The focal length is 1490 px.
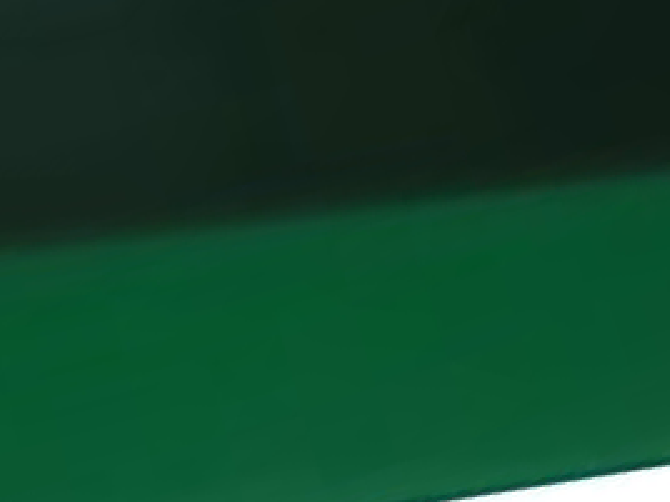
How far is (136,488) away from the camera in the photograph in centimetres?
42.4

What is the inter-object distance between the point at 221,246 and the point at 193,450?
2.34 inches

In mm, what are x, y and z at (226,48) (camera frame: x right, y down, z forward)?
(-88, -164, 1216)

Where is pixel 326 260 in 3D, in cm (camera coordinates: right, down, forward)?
(-0.2, 0.3, 44.0)

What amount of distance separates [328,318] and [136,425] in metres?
0.06

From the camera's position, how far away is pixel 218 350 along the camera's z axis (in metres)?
0.43

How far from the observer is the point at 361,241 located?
0.44m

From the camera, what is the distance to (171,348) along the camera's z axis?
0.43 meters

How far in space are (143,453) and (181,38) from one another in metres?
0.78

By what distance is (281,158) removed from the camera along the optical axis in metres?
1.27

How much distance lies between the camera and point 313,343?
0.43 m

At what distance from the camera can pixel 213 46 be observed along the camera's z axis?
1193mm

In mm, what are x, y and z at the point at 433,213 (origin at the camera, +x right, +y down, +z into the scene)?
(29, -11, 443)

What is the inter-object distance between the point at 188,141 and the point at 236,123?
0.141ft

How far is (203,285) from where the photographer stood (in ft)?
1.44

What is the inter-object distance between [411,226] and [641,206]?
6.8cm

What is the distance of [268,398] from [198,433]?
0.071 ft

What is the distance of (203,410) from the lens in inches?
16.92
